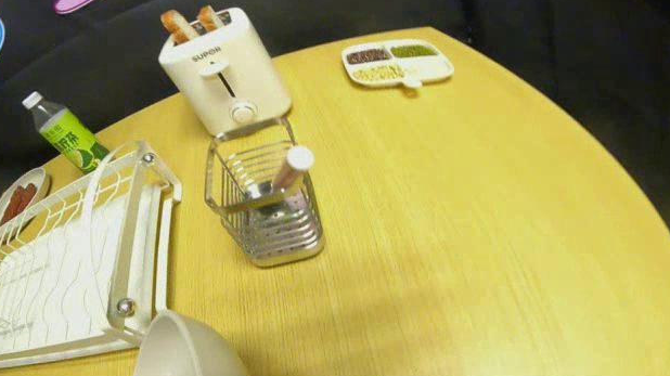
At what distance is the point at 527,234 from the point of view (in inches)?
10.16

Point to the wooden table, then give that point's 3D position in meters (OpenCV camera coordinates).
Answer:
[473,305], at (0.101, 0.086, 0.225)

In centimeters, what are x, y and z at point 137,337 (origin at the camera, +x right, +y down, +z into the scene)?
(-14.5, 12.3, 21.0)

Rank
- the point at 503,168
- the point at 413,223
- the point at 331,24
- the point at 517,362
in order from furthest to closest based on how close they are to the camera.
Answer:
the point at 331,24, the point at 503,168, the point at 413,223, the point at 517,362

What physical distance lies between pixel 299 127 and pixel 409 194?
179 millimetres

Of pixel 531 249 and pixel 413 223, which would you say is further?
pixel 413 223

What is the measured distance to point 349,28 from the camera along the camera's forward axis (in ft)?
2.339

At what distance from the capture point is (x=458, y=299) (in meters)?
0.231

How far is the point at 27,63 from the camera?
1.590 feet

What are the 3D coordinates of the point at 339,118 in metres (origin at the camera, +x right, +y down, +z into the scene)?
(0.009, -0.096, 0.421)

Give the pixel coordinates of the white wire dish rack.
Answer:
(56, 268)

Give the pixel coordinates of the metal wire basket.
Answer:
(261, 209)

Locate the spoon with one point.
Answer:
[288,170]

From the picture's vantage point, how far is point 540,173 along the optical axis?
0.302 metres

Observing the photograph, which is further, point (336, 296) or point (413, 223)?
point (413, 223)

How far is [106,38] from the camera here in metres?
0.540

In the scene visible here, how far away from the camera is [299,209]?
0.258m

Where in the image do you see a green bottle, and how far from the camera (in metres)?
[67, 132], 0.403 metres

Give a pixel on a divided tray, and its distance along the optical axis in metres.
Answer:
[398,63], 0.469 metres

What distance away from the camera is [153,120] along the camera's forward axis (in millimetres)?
561

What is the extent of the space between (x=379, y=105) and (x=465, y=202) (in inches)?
7.44

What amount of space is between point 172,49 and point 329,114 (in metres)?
0.209

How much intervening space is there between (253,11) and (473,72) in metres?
0.435
